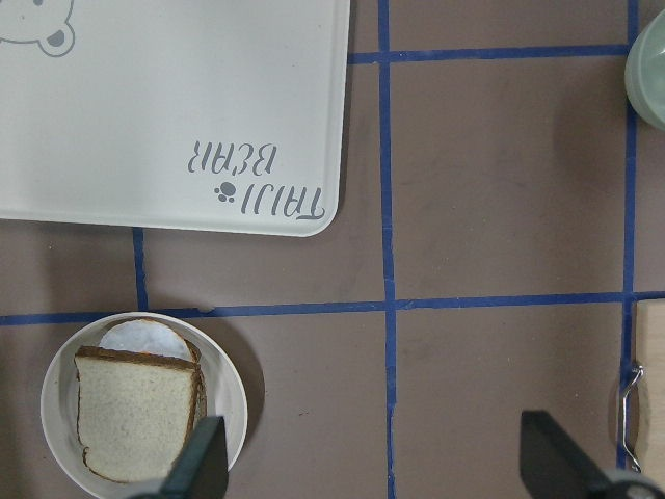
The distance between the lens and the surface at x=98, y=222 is 0.46 m.
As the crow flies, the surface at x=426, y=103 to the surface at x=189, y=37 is 0.23 m.
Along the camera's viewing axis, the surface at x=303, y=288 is 0.48 m out.
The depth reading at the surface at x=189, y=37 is 0.45 m.
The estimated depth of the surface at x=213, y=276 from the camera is 0.48 m.
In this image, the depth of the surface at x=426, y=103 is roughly 0.46 m.
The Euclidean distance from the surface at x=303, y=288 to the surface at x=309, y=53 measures 0.22 m.
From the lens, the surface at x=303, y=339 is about 0.48 m away.
